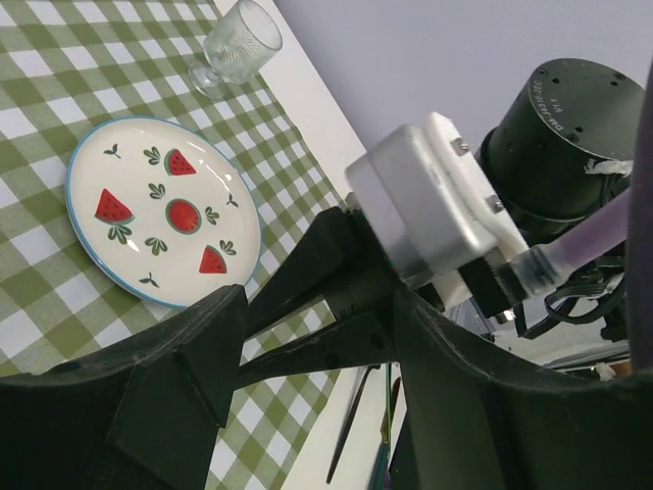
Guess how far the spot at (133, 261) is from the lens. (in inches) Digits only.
14
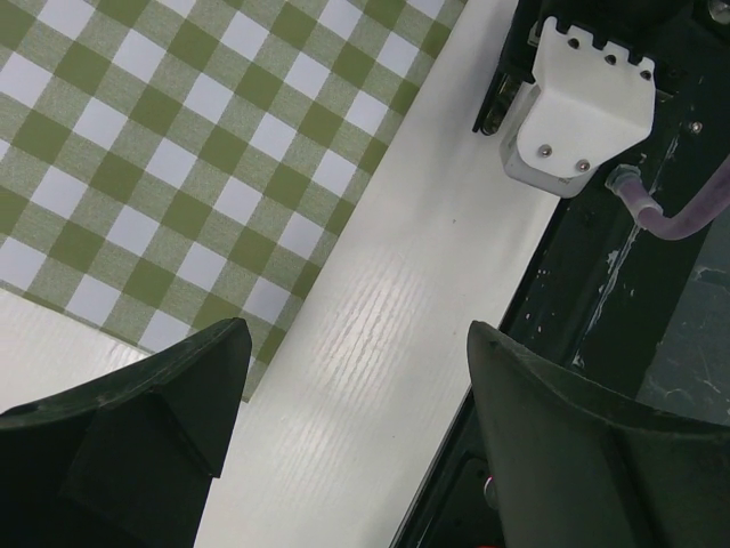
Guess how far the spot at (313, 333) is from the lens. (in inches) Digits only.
12
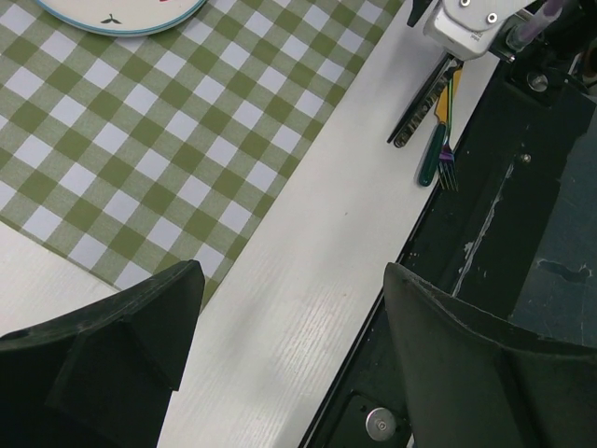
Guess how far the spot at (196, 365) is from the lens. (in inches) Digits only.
13
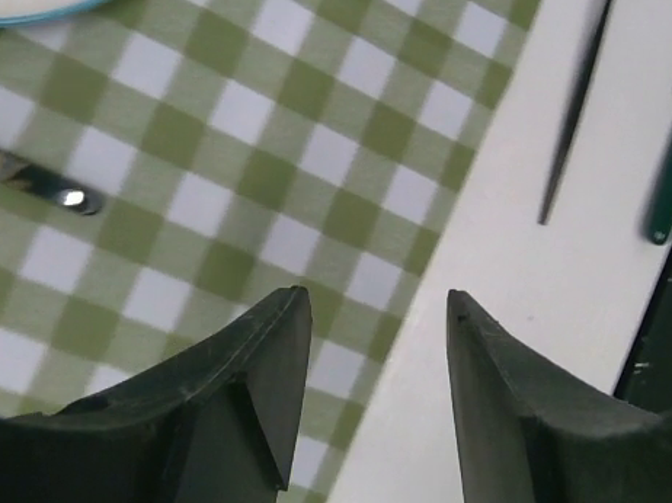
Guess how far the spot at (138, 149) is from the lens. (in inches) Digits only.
11
